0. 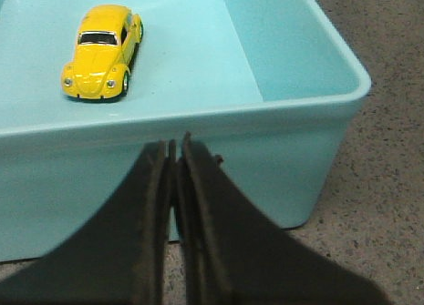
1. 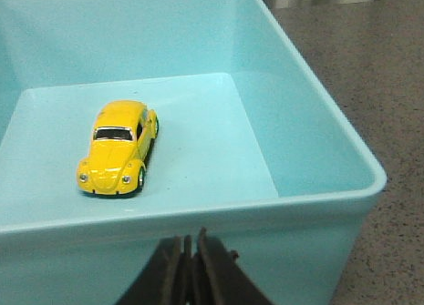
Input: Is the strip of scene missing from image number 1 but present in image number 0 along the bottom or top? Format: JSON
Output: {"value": "bottom"}
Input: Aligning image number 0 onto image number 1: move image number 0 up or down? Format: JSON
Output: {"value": "down"}
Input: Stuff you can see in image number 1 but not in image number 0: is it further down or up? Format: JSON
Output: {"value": "up"}
